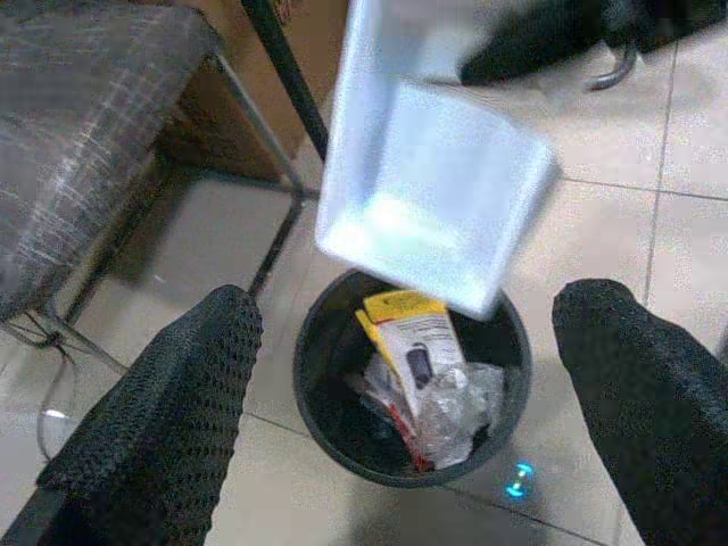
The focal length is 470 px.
So is the bin already held crumpled wrappers near (428, 393) further from the camera than 38 centimeters, would you say?
Yes.

camera to the spot at (189, 473) distance pls
Tell me briefly.
Roughly 6.9 centimeters from the viewpoint.

Need the closer of the spot at (438, 170) and the spot at (57, 211) to the camera. Answer in a sentence.
It's the spot at (438, 170).

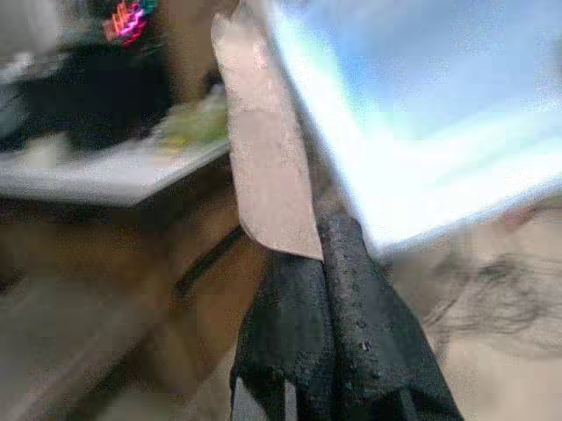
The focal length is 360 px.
So is the tan cardboard strip near (263, 158) further from the camera than 17 centimeters, would you say?
No.

camera to the spot at (169, 295) distance pls
Tell me briefly.
Roughly 92.0 centimeters from the viewpoint.

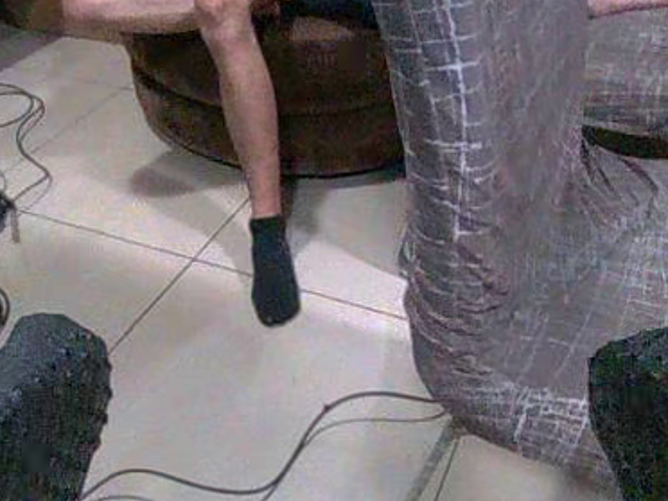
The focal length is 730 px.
So is the black sock near (270, 266) further from the camera than 280 centimeters, would you say?
No.

camera to the spot at (272, 322) distance pls
Tell me briefly.
Roughly 121.0 centimeters from the viewpoint.

